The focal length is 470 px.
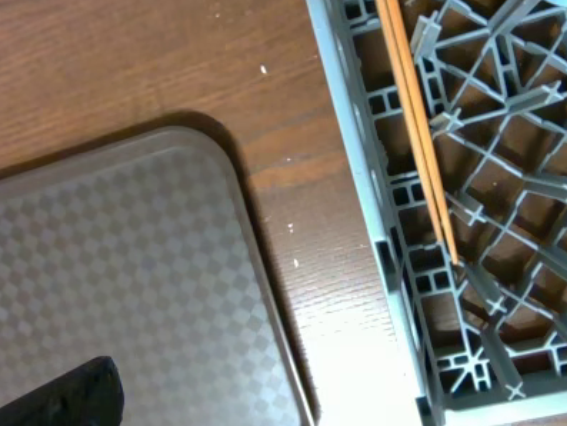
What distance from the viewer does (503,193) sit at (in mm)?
318

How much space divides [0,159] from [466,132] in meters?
0.378

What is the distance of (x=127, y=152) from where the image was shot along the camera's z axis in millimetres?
387

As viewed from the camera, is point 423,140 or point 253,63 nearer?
point 423,140

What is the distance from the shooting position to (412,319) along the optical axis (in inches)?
10.69

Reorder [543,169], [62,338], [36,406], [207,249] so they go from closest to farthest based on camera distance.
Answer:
1. [36,406]
2. [543,169]
3. [207,249]
4. [62,338]

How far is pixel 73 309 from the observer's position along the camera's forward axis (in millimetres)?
419

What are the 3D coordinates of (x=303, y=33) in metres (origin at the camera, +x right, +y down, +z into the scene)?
(0.016, -0.132, 0.344)

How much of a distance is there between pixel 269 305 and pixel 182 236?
3.53 inches

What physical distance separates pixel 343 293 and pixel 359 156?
15.1 cm

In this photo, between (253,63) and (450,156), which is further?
(253,63)

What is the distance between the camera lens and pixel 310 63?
0.346 m

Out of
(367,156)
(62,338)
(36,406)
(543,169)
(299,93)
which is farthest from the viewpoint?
(62,338)

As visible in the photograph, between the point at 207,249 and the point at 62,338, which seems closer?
the point at 207,249

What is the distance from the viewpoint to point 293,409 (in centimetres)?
38.4

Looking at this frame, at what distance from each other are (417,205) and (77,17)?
0.300m

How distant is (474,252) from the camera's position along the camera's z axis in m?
0.328

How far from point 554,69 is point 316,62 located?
0.542 feet

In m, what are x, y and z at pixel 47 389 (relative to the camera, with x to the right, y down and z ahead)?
(-0.040, 0.030, 0.082)

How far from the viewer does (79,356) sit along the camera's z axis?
42.4 cm

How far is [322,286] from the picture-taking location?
0.367 meters

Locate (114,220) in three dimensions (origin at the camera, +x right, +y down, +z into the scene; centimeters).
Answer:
(-13.7, 0.7, 39.8)

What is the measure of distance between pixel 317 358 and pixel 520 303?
0.536 feet
